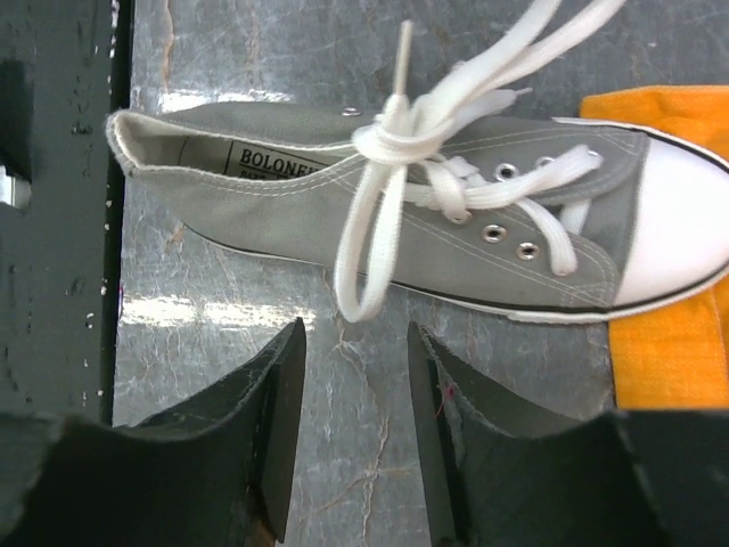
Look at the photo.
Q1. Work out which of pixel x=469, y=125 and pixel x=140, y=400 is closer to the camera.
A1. It looks like pixel x=469, y=125 is nearer.

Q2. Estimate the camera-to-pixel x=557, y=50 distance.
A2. The camera is 12.9 cm from pixel x=557, y=50.

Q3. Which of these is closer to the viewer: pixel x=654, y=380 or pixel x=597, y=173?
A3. Pixel x=597, y=173 is nearer the lens.

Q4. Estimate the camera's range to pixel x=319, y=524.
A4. About 23.3 cm.

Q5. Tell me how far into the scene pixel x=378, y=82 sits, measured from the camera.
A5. 21.6 cm.

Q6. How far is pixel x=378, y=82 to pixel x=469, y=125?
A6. About 6.3 cm, straight-line.

